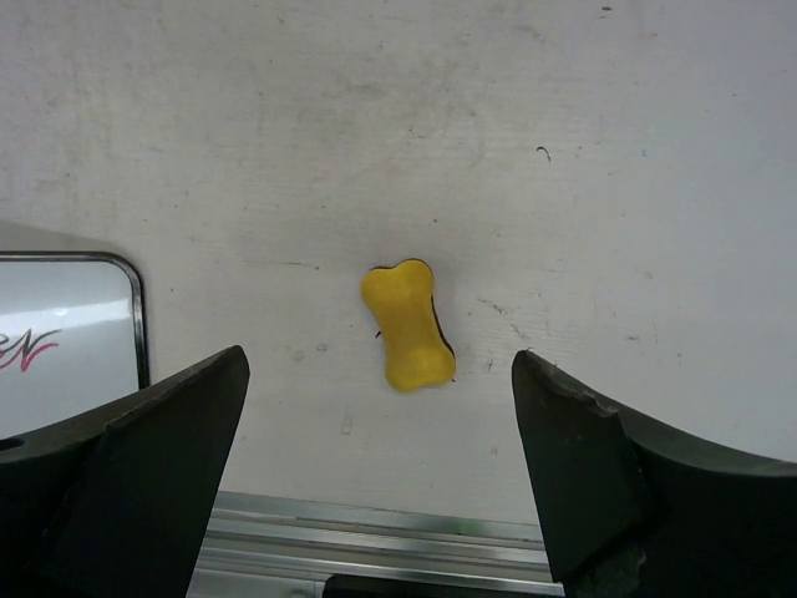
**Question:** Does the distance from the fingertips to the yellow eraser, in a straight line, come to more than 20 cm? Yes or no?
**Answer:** No.

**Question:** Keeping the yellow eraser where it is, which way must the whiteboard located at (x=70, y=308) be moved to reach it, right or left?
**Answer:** Right.

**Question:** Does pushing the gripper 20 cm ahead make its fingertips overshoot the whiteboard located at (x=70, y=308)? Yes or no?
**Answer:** Yes.

